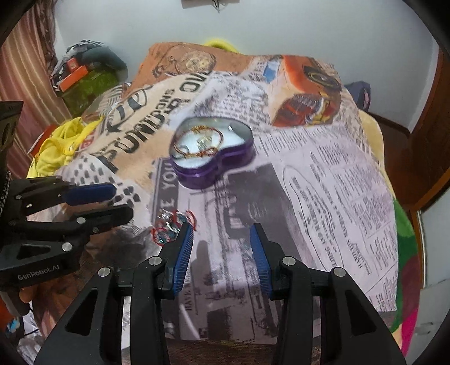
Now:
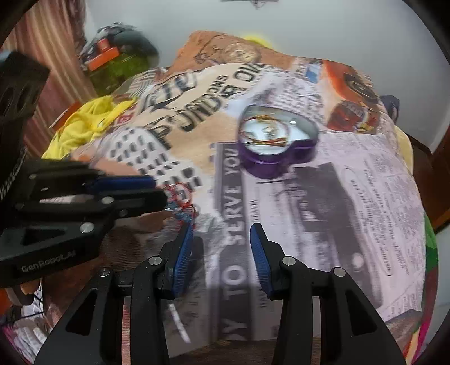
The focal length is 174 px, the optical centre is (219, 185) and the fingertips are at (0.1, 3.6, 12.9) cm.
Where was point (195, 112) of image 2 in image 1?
[140, 132]
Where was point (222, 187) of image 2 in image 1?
[158, 201]
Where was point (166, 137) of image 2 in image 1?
[112, 161]
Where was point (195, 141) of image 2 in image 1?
[138, 160]
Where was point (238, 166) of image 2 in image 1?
[175, 179]
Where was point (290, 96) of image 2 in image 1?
[233, 100]
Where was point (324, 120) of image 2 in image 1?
[269, 119]
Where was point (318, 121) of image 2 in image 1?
[262, 121]
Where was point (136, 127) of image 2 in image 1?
[90, 154]
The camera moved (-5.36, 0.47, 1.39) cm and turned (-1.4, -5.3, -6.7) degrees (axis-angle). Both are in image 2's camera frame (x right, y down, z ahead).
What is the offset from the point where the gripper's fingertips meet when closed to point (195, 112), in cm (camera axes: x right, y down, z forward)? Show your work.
Same point in image 1: (140, 132)
Lens distortion: too large to triangulate
Depth ~ 22.2 cm
Right of the camera ~ -3.2 cm
Down from the camera ~ -10.0 cm
Offset = (right, down, depth) - fingertips = (-3.2, -10.0, 22.2) - (0.1, 3.6, 12.9) = (-3.3, -13.6, 9.3) cm
Between the fingers? no
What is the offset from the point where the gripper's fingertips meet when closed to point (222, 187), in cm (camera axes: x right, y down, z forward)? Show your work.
Same point in image 1: (158, 201)
Lens distortion: small
Without the rotation = (158, 201) rotated by (1.4, 5.3, 6.7) degrees = (174, 190)
Shift in x = 174 - 222 = -48 px
Pixels from centre = 174 - 219 = -45 px
Depth = (focal length * move right - pixels from centre * move ahead) / shift = (174 * (-5.36) - (-45) * 1.39) / (-48) = (-932.64 - (-62.55)) / (-48) = -870.09 / (-48) = 18.1 cm
Right of the camera = (x - centre x) * depth / focal length = (222 - 219) * 18.1 / 174 = 0.3 cm
Down from the camera = (y - centre y) * depth / focal length = (187 - 185) * 18.1 / 174 = 0.2 cm
Offset = (right, down, depth) - fingertips = (0.3, 0.2, 18.1) - (0.1, 3.6, 12.9) = (0.2, -3.4, 5.2) cm
Between the fingers? no
